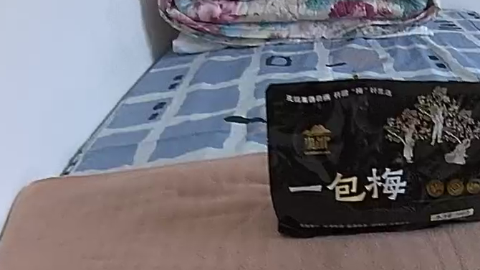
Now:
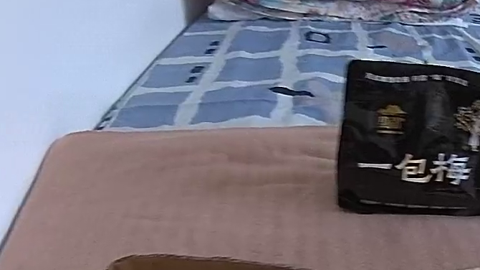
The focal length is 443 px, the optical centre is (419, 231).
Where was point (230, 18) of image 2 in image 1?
[195, 50]
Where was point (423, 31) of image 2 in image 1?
[386, 44]
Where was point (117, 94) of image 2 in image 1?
[84, 138]
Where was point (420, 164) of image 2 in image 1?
[352, 182]
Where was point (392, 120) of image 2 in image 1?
[317, 140]
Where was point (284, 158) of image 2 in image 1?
[230, 188]
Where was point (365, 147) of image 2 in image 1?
[295, 171]
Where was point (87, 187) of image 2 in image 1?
[49, 233]
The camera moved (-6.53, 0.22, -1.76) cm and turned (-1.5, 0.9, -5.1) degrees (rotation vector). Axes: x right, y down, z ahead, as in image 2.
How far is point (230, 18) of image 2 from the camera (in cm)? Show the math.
Match in image 1: (195, 50)
Lens distortion: too large to triangulate
Depth ≈ 94.3 cm
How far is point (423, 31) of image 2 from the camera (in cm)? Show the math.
Match in image 1: (386, 44)
Lens distortion: too large to triangulate
Depth ≈ 104.4 cm
